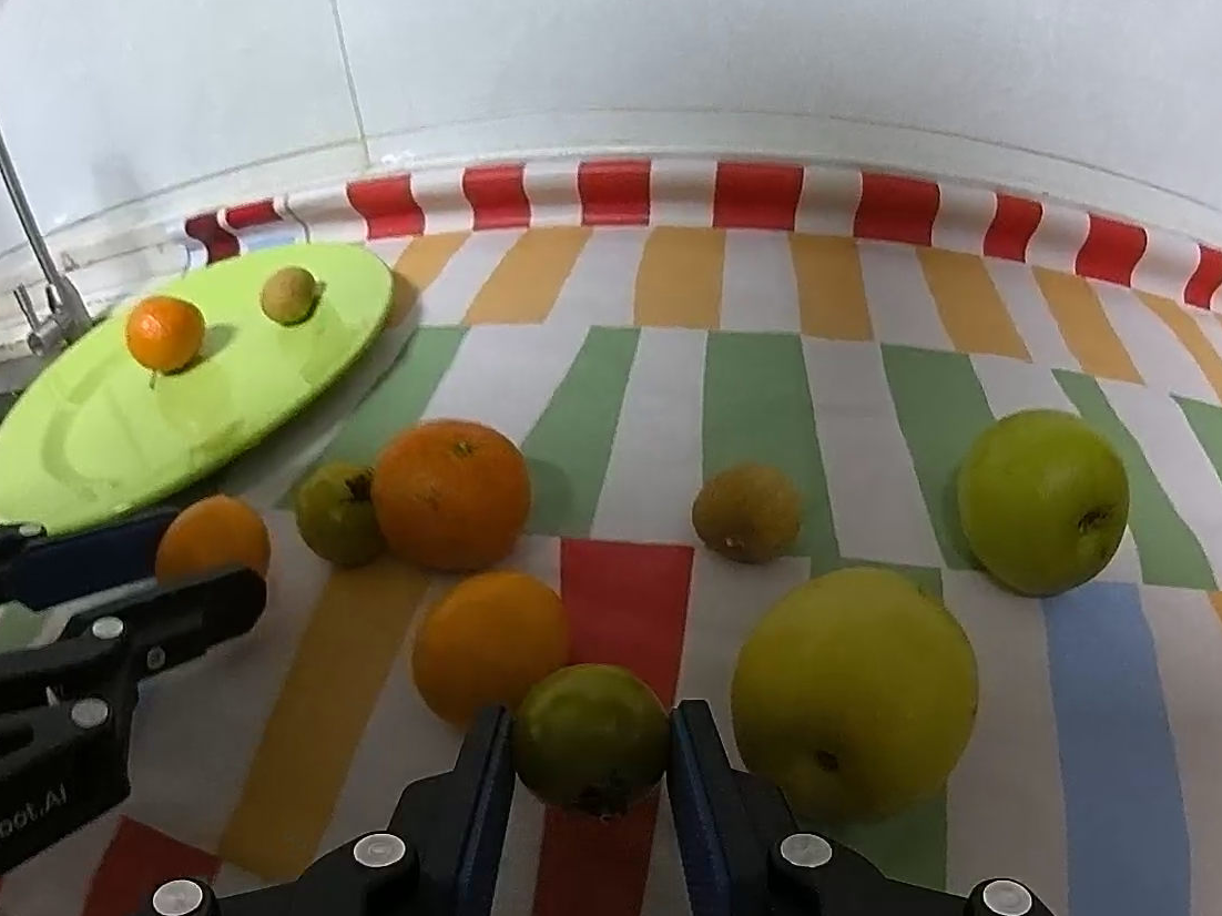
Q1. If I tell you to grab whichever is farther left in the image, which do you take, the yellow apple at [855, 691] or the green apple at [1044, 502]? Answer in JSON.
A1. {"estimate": "the yellow apple"}

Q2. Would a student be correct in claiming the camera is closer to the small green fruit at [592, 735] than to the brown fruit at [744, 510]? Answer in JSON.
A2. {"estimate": "yes"}

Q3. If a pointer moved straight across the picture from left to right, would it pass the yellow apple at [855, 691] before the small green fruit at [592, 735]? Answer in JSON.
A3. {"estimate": "no"}

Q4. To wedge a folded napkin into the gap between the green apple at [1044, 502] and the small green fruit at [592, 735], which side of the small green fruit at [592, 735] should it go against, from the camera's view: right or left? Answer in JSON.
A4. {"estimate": "right"}

